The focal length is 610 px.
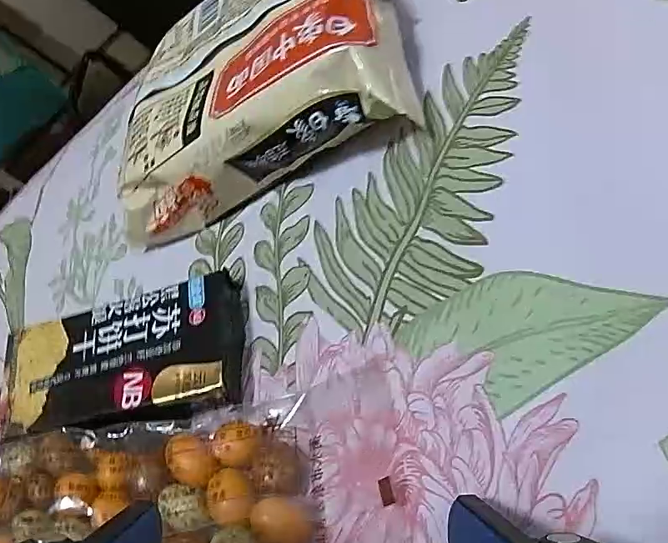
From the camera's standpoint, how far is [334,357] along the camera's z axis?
0.201m

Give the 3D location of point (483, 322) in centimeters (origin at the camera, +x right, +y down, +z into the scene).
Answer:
(4.2, 1.4, 17.2)

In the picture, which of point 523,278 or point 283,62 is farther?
point 283,62

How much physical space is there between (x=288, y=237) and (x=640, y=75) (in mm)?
141

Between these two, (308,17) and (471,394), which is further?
(308,17)

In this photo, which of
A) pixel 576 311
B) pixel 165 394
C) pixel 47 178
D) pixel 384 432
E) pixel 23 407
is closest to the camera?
pixel 576 311

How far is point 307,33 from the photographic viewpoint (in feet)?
0.725

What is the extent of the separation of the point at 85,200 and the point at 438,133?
0.268 meters

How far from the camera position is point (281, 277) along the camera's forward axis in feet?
0.766

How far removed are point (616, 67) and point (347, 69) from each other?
0.299ft

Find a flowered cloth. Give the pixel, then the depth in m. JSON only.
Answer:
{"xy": [601, 69], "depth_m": 0.185}

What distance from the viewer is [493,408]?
0.518ft

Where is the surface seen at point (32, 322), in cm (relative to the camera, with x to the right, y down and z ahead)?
(-19.1, 2.7, 36.2)

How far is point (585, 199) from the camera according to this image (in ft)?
0.553

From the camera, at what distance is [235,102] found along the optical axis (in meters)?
0.237

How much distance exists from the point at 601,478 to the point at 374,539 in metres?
0.066

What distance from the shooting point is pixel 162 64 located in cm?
30.7

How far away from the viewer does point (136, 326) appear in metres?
0.236
